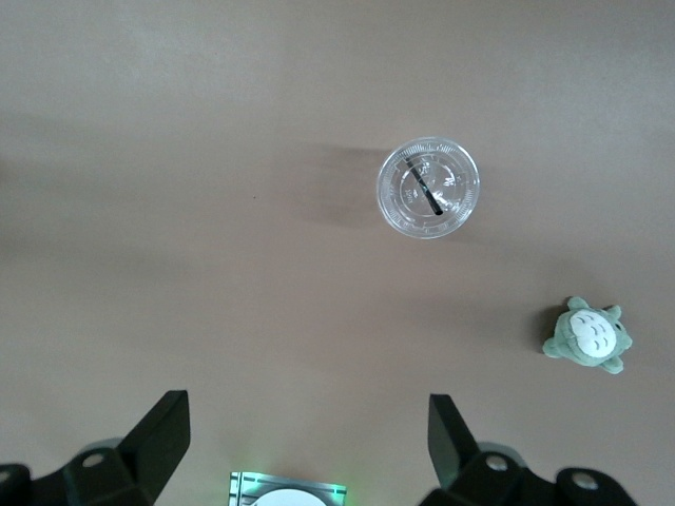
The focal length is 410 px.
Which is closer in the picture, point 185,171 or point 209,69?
point 209,69

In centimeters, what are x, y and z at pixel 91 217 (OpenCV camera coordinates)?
(-34.0, -5.1, 55.3)

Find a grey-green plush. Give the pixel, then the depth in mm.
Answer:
(586, 337), 523 mm

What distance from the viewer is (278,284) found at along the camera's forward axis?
1.891 feet

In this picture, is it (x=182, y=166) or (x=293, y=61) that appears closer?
(x=293, y=61)

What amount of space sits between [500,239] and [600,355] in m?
0.193

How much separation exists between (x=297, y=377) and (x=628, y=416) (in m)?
0.517

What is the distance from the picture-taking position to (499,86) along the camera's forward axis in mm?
496

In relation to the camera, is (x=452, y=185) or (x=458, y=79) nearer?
(x=452, y=185)

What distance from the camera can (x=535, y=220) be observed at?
1.781 ft

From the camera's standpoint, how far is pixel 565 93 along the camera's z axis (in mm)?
496

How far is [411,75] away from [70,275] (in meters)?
0.541

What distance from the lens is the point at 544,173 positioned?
0.524 m

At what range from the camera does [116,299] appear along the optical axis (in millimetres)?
589

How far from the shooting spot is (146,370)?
0.623 meters

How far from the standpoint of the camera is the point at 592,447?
2.126ft

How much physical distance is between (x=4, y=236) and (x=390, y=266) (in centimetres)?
53.9

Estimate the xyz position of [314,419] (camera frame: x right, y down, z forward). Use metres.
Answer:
(-0.040, 0.260, 0.643)

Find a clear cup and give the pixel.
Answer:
[428, 189]
